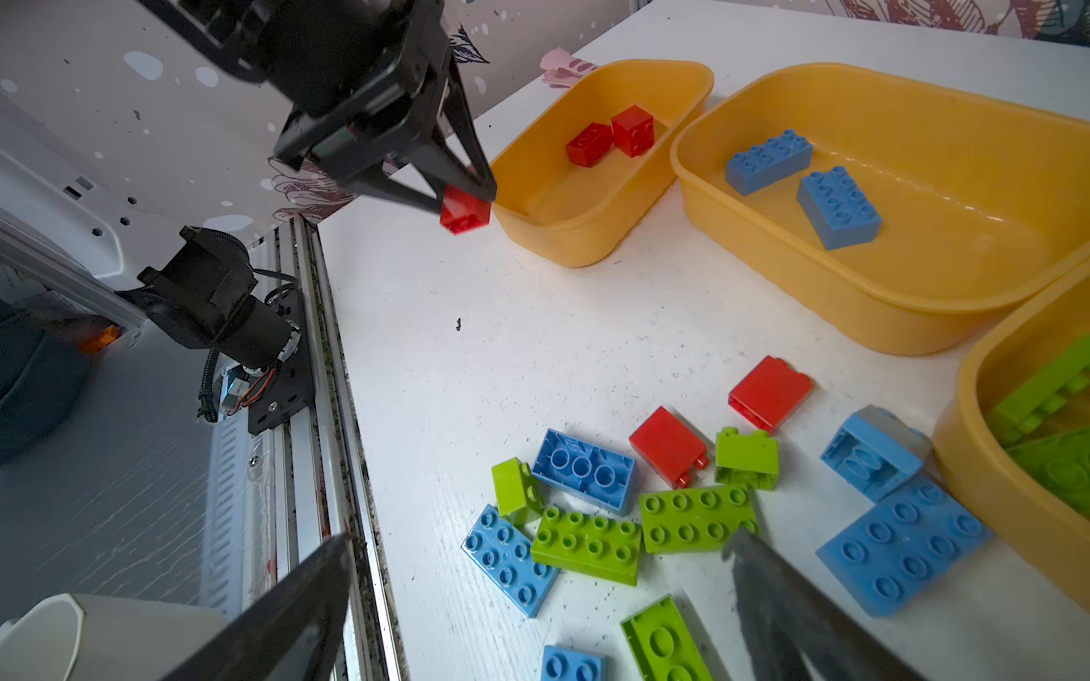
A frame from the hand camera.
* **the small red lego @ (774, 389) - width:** 4.2 cm
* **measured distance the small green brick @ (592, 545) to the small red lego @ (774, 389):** 14.6 cm
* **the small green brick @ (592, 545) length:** 6.2 cm
